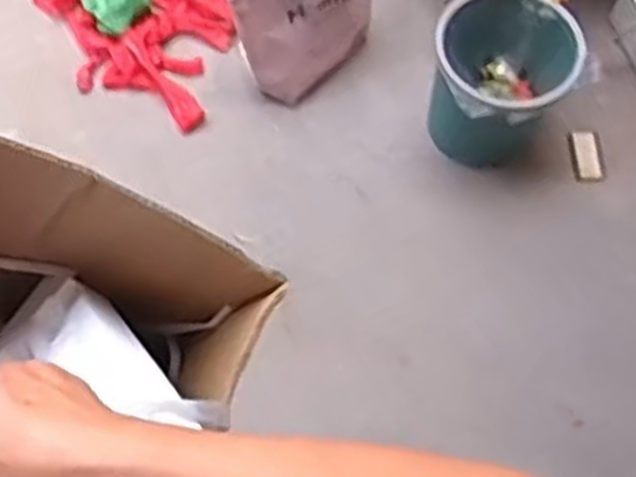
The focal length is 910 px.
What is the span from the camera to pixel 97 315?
70.3cm

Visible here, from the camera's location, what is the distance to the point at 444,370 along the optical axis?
1.632 meters

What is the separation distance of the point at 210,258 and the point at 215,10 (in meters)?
1.219

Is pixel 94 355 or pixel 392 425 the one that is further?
pixel 392 425

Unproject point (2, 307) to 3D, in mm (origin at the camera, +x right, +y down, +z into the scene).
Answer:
(-296, 65, 844)

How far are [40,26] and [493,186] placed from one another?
3.117 feet

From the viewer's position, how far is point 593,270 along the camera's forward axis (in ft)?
5.602

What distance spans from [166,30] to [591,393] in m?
1.061

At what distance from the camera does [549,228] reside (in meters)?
1.729

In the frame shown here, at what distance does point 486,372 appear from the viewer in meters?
1.626

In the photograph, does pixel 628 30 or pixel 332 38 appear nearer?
pixel 332 38

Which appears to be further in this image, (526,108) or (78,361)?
(526,108)

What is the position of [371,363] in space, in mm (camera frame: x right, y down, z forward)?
(94, 222, 1635)

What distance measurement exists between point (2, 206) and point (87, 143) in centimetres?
103.3

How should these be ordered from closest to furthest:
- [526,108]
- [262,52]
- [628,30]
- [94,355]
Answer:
[94,355], [526,108], [262,52], [628,30]

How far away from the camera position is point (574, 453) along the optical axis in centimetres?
159.1

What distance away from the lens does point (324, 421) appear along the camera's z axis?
5.238 feet

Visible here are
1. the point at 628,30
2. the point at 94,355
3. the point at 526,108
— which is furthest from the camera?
the point at 628,30

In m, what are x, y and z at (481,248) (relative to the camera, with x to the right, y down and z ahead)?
(0.302, 0.019, 1.704)

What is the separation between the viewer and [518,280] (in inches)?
66.69

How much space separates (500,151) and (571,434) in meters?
0.538

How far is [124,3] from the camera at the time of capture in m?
1.772

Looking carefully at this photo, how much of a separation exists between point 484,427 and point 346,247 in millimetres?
395
